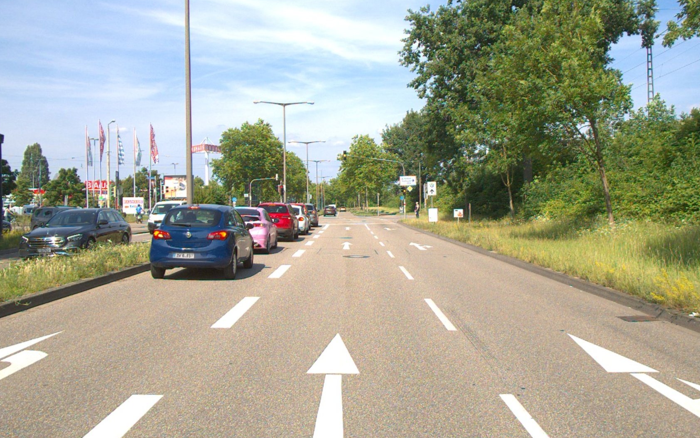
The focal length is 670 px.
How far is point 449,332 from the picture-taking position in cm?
830

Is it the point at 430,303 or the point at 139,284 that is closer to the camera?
the point at 430,303

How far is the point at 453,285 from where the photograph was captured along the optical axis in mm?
13121

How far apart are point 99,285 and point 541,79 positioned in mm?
14147

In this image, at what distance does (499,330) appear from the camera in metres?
8.34

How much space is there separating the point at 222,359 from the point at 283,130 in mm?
53598

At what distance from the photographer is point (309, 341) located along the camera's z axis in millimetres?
7635

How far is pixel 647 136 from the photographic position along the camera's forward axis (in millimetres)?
32777

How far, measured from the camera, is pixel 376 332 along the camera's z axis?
827 centimetres

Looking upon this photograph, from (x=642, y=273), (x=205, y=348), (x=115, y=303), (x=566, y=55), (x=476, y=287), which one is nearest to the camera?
(x=205, y=348)

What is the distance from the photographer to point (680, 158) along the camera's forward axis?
1002 inches

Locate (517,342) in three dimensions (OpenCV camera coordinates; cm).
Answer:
(191, 135, 763)

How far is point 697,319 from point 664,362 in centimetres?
236

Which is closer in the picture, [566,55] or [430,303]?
[430,303]

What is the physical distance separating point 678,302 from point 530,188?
34280 millimetres

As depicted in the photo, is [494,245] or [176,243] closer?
[176,243]

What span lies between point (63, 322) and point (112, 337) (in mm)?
1194

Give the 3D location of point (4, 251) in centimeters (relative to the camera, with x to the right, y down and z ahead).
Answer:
(-1284, 113, 2525)

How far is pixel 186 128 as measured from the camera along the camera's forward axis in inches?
928

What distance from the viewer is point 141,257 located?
15645 millimetres

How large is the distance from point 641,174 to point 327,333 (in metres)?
24.9

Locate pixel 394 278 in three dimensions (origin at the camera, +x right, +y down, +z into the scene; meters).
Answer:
(0.94, 1.20, 14.36)

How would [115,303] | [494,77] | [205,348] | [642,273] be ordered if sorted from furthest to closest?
[494,77]
[642,273]
[115,303]
[205,348]
